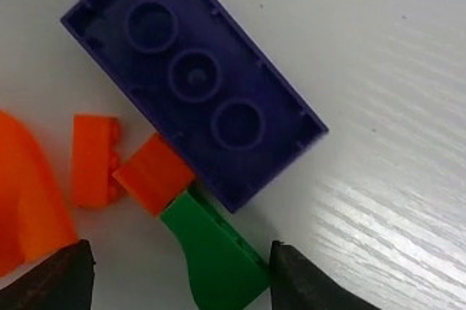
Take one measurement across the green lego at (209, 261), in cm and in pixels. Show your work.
True size ≈ 3.3 cm
Opposite edges: (164, 210), (247, 303)
Size in the image = sqrt((247 - 164)^2 + (303 - 210)^2) = 125 px
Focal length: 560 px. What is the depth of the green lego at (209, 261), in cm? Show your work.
Depth = focal length * true size / size in the image = 560 * 3.3 / 125 = 14.8 cm
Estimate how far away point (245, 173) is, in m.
0.14
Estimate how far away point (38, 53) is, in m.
0.15
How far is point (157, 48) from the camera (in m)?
0.13
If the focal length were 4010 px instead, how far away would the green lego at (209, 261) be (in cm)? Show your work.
Depth = focal length * true size / size in the image = 4010 * 3.3 / 125 = 105.9 cm
